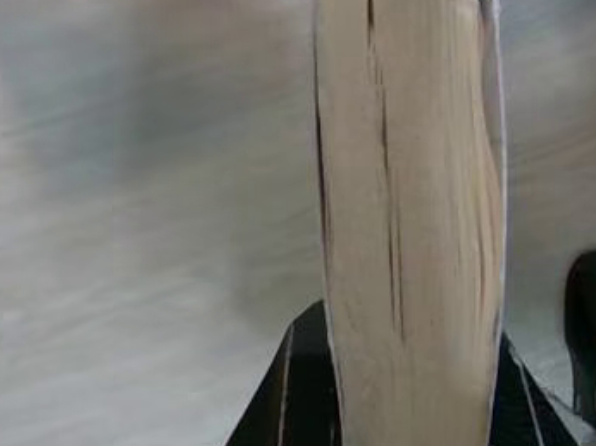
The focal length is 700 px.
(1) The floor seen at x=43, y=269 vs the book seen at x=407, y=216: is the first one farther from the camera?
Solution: Yes
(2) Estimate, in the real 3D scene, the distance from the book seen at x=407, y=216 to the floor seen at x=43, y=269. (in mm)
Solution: Looks like 643 millimetres.
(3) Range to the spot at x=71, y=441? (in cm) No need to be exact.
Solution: 65 centimetres or so.
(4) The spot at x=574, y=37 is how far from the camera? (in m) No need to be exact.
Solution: Somewhere near 0.64 metres.
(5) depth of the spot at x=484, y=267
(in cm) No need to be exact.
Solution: The depth is 7 centimetres.
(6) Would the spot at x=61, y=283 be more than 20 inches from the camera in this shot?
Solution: Yes
